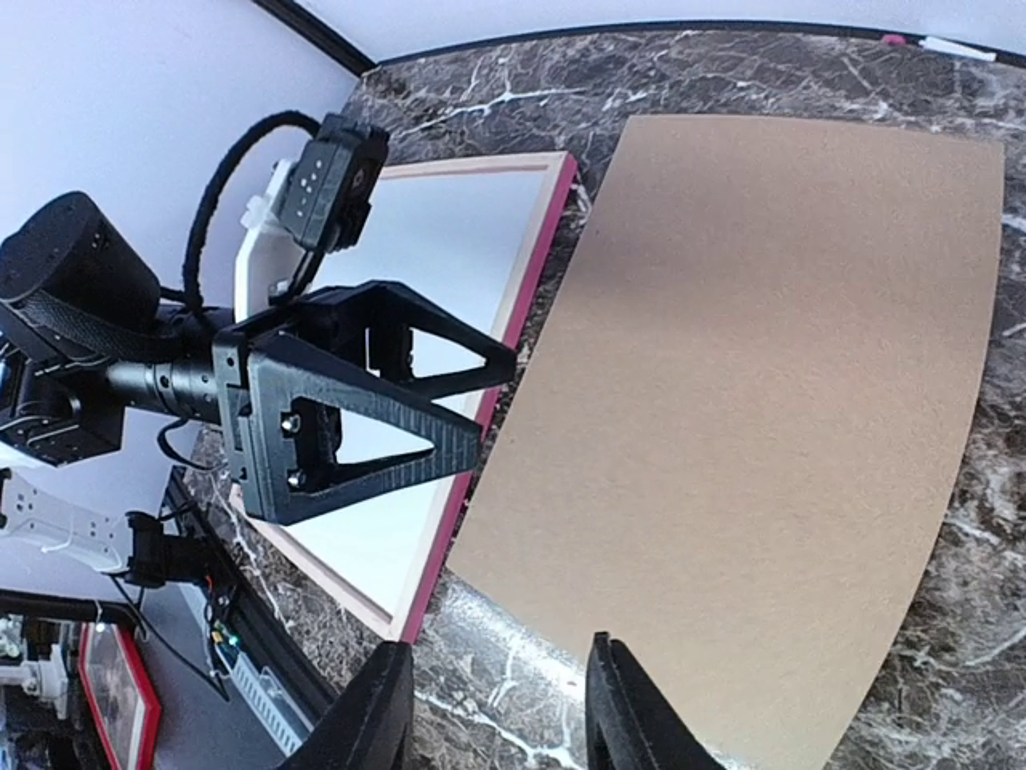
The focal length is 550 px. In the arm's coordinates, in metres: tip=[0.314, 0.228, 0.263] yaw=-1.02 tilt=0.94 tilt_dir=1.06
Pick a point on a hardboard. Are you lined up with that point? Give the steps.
Hardboard: pixel (722, 469)
Spot straight below the gripper: (738, 588)
Gap right in the picture ≈ -0.005 m
Gap up in the picture ≈ 0.074 m
Picture right, in the arm's axes = (cos(yaw), sin(yaw)) = (cos(-1.02), sin(-1.02)) = (0.523, -0.852)
Picture up, in the arm's axes = (-sin(yaw), cos(yaw)) = (0.852, 0.523)
Move = gap right * picture right + gap up * picture up = -0.005 * (0.523, -0.852) + 0.074 * (0.852, 0.523) = (0.060, 0.043) m
New position = tip + move = (0.314, 0.228) + (0.060, 0.043) = (0.374, 0.271) m
Length of the move = sqrt(0.060^2 + 0.043^2) = 0.074 m
Lined up (within 0.02 m)? 0.074 >= 0.02, so no
